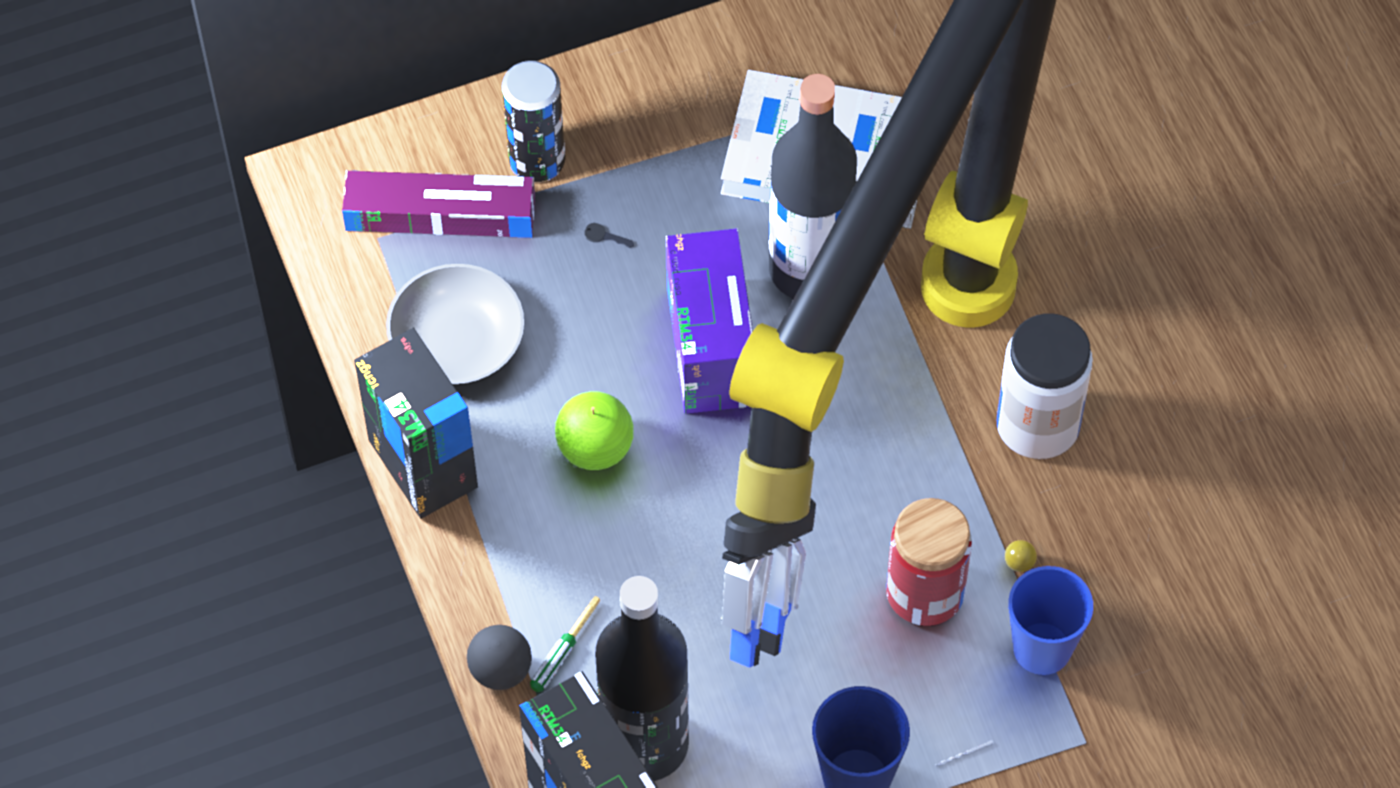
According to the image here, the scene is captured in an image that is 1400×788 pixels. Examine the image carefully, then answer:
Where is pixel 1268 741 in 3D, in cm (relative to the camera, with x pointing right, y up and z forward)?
(49.2, -30.1, 319.1)

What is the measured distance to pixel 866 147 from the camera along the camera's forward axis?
344.5 cm

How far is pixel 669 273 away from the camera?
3.334 meters

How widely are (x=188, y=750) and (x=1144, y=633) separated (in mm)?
1197

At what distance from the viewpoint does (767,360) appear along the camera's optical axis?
9.728 ft

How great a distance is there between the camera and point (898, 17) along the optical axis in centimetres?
354.8

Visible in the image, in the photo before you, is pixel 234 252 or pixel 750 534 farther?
pixel 234 252

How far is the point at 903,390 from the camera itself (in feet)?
11.004

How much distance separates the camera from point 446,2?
3.456 meters

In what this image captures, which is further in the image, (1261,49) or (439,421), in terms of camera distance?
(1261,49)

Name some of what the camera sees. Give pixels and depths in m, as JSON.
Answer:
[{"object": "cup", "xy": [1048, 617], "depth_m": 3.230}]

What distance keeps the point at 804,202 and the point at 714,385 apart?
188 millimetres

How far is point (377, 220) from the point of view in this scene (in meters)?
3.416

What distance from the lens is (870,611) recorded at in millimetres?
3250

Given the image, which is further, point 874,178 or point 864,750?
point 864,750

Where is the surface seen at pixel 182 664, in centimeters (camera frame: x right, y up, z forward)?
(-56.2, -29.4, 400.9)

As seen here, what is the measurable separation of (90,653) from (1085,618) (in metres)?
1.313

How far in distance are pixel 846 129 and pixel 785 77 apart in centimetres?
8.1
